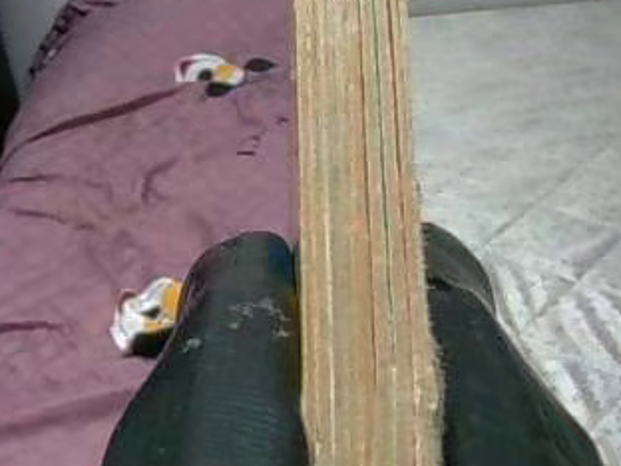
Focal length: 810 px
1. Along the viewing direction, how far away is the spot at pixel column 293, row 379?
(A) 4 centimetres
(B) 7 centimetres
B
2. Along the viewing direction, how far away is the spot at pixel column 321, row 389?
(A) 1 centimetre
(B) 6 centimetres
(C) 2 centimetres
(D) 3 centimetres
B
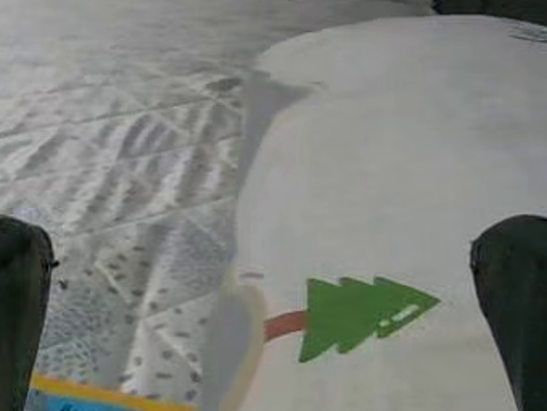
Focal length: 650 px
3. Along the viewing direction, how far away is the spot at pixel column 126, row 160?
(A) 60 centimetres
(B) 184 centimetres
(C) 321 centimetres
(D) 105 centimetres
A
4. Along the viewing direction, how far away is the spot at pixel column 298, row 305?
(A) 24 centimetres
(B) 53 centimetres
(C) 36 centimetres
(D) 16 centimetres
A
